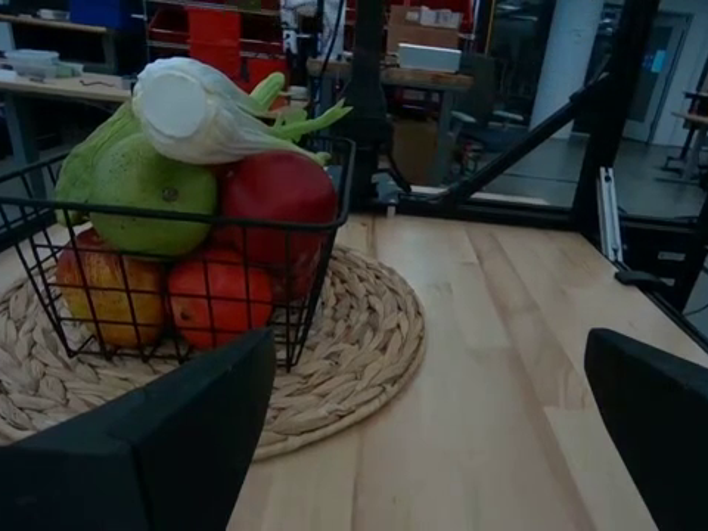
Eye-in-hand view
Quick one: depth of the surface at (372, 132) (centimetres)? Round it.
The distance between the lens and the surface at (372, 132) is 70 cm.
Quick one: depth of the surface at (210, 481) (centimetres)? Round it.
The distance between the lens and the surface at (210, 481) is 8 cm.
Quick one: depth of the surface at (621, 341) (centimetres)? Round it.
The distance between the lens and the surface at (621, 341) is 9 cm.
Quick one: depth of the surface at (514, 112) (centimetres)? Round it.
The distance between the lens and the surface at (514, 112) is 496 cm.
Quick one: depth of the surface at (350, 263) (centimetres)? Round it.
The distance between the lens and the surface at (350, 263) is 54 cm.
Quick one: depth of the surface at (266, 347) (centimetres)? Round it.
The distance between the lens and the surface at (266, 347) is 10 cm.
